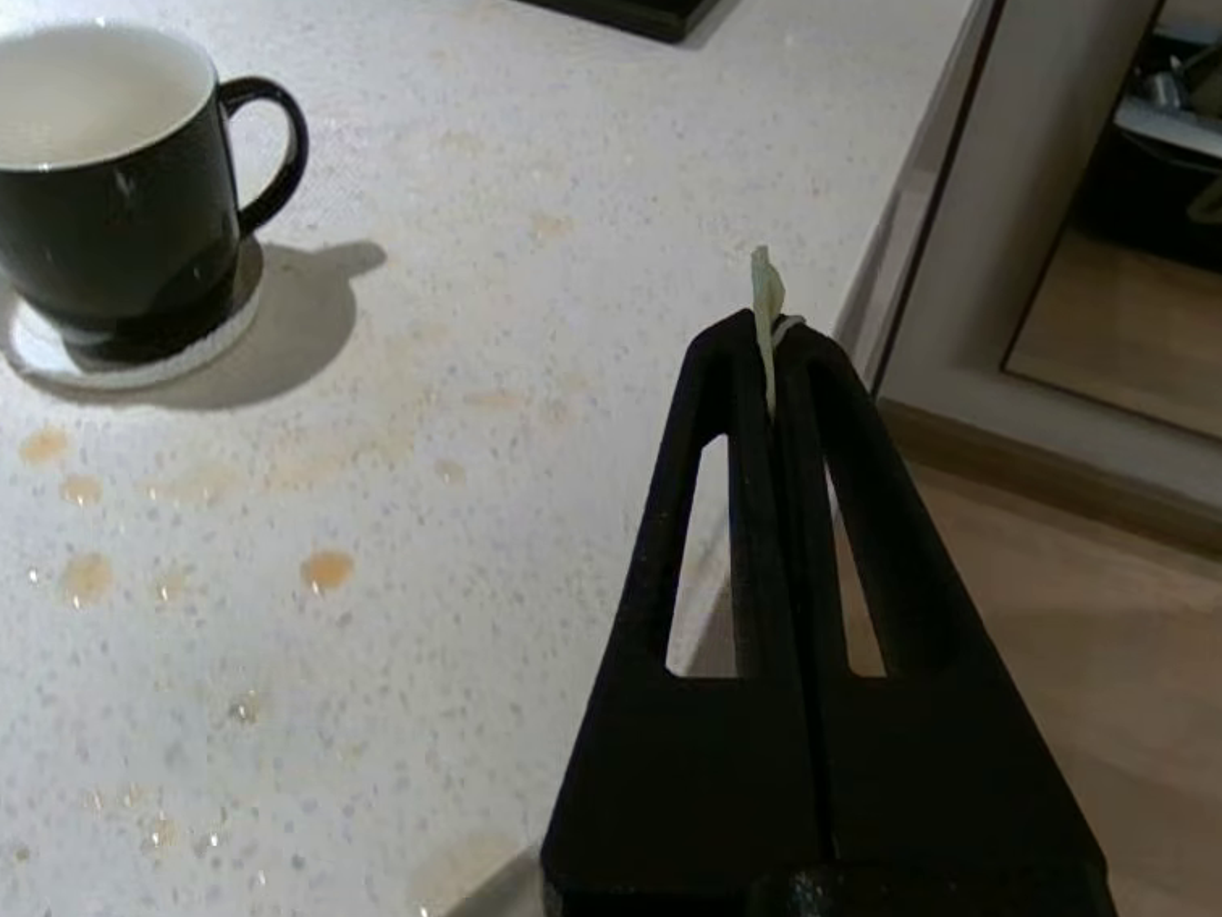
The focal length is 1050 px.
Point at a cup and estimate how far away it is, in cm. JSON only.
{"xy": [75, 191], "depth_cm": 32.2}
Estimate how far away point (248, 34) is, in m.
0.553
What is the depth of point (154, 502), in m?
0.354
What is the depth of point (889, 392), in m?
1.413
